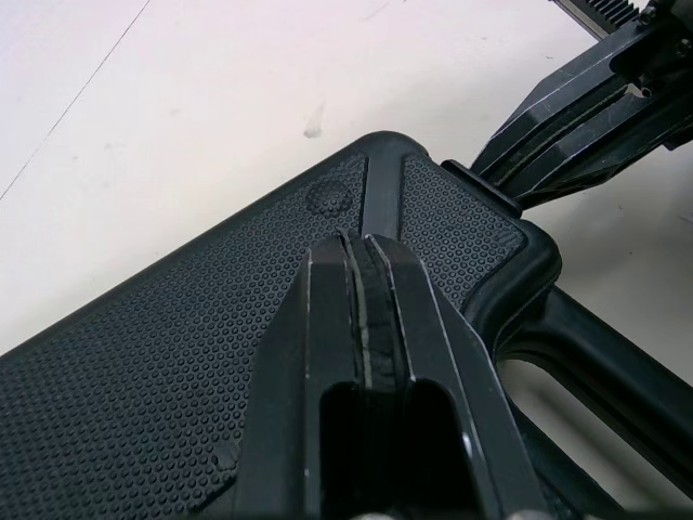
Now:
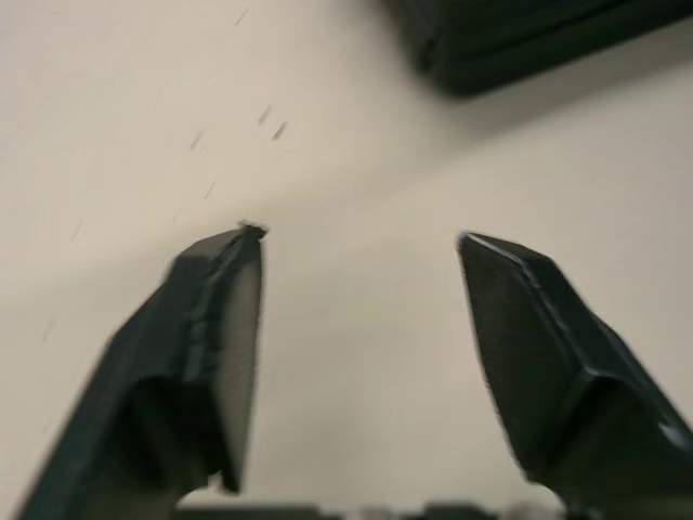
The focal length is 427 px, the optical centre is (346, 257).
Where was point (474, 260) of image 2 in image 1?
on the gripper
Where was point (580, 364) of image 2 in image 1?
on the gripper
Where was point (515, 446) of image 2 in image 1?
on the gripper
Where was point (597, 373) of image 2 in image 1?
on the gripper
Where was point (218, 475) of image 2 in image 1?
on the gripper
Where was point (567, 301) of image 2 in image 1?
on the gripper
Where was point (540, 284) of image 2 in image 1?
on the gripper
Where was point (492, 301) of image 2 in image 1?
on the gripper
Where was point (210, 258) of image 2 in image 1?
on the gripper
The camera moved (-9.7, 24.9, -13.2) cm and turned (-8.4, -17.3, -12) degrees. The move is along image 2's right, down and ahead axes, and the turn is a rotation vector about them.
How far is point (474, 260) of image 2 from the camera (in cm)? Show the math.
In image 1: it moves with the camera, so can't triangulate
Depth ≈ 9.3 cm
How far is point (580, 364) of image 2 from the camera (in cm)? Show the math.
In image 1: it moves with the camera, so can't triangulate
Depth ≈ 5.8 cm
